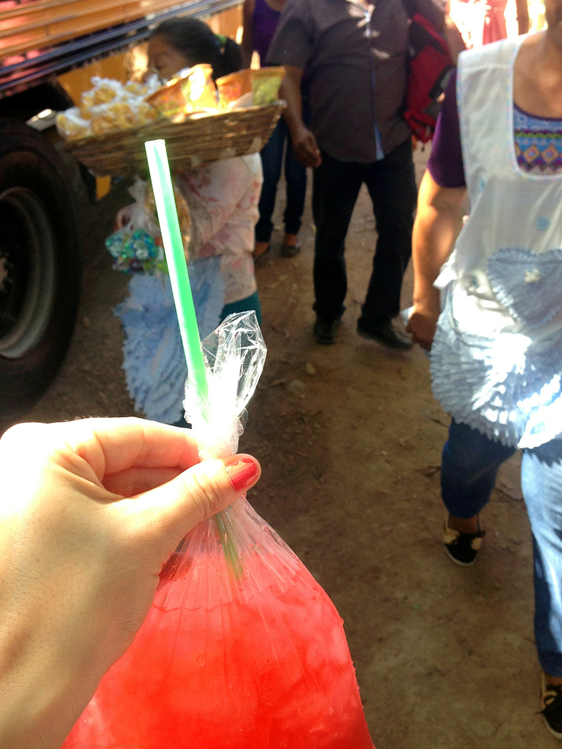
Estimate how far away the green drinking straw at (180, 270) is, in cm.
85.3
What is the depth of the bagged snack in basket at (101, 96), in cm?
199.7
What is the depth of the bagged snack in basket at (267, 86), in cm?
201.4
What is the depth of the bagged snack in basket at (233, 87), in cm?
201.8
